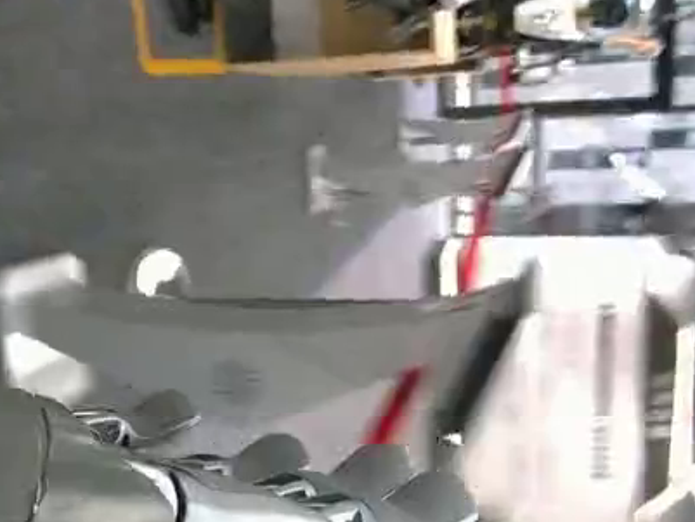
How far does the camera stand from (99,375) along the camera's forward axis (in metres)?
1.48

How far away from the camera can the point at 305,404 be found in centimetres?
137.4

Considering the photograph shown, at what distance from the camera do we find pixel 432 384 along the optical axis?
131.1 centimetres

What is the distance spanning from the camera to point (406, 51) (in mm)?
2590
